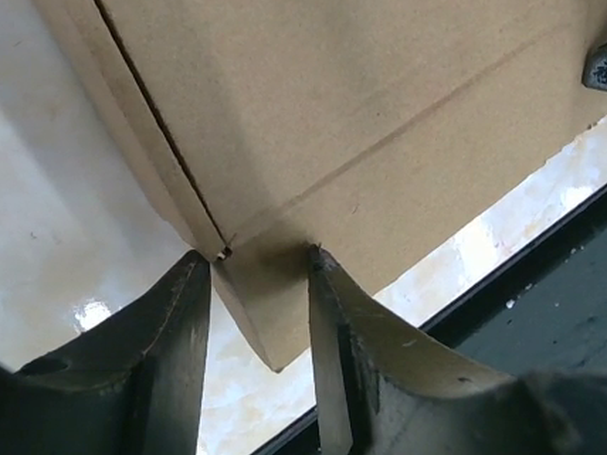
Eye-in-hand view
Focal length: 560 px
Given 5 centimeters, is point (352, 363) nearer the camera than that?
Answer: no
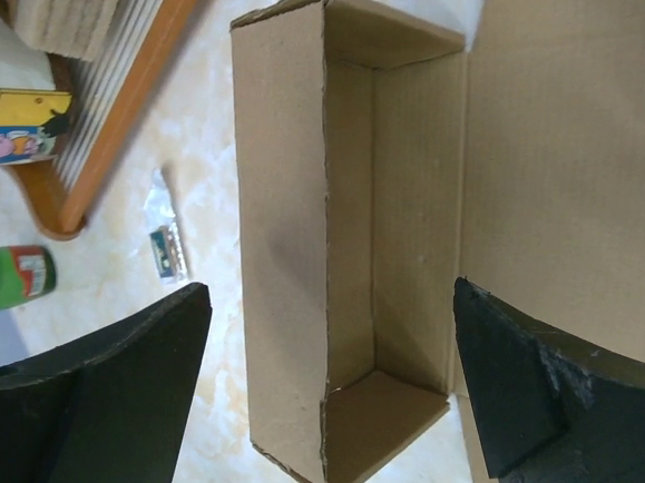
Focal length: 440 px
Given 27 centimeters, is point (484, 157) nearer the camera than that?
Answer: yes
